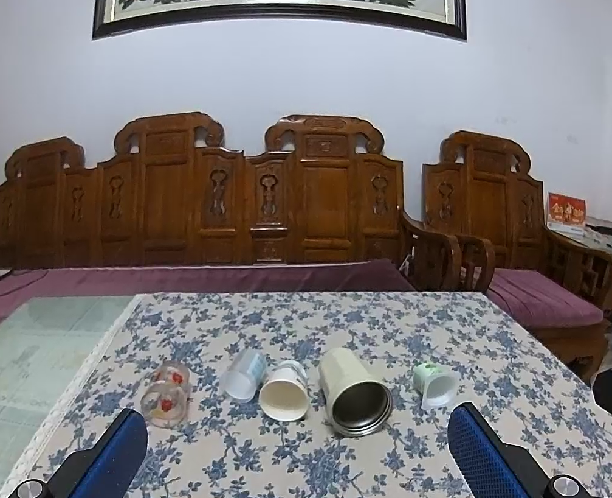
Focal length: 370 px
[request] Let me know the depth of pixel <335, 316>.
[reply] 85.0 cm
[request] Please estimate how far pixel <200, 352> lies from pixel <265, 197>.
[reply] 103.4 cm
[request] Check which of pixel <200, 352> and pixel <366, 414> is farther from the camera.
[reply] pixel <200, 352>
[request] Relative to the camera, is pixel <567, 282> farther off than pixel <293, 473>?
[reply] yes
[request] whats closer to the camera pixel <265, 197> or pixel <359, 400>
[reply] pixel <359, 400>
